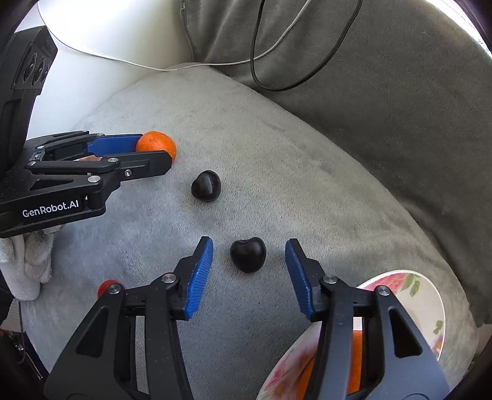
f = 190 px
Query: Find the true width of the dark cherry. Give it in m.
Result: It's about 0.022 meters across.
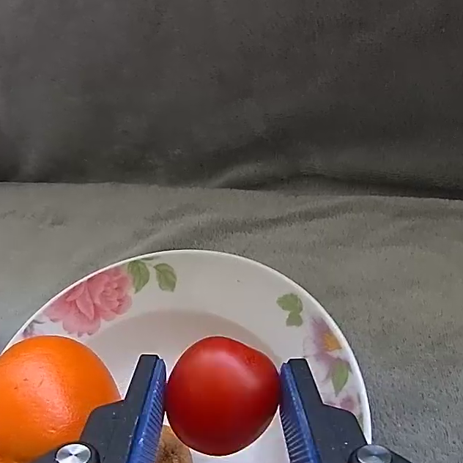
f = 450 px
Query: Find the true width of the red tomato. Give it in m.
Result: It's about 0.030 meters across.
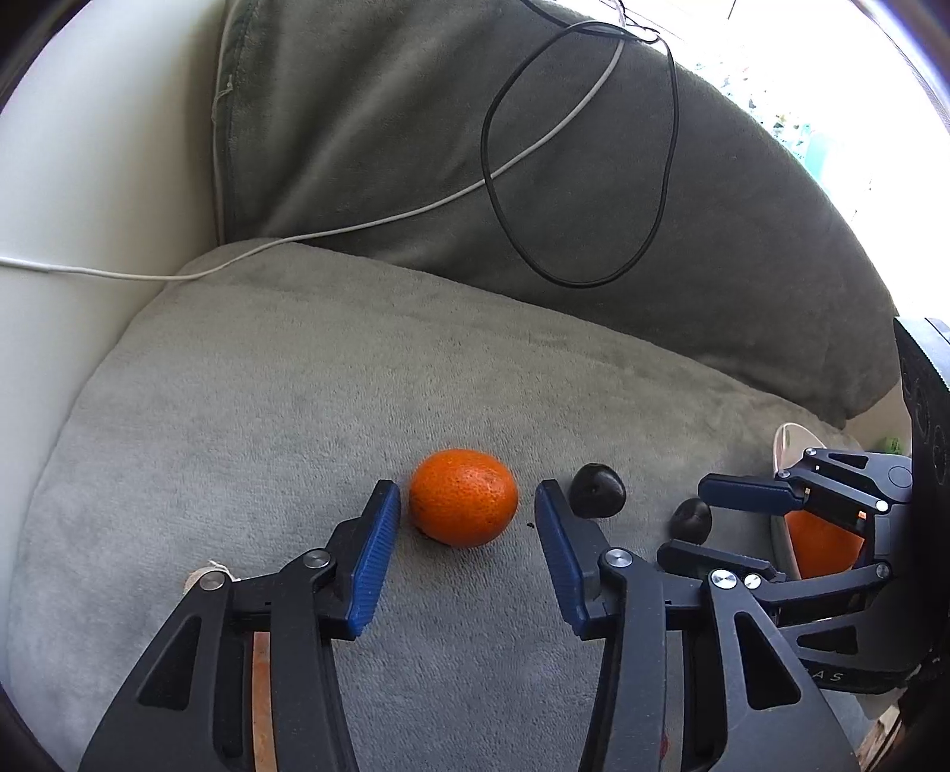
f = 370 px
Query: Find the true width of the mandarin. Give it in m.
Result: It's about 0.036 meters across.
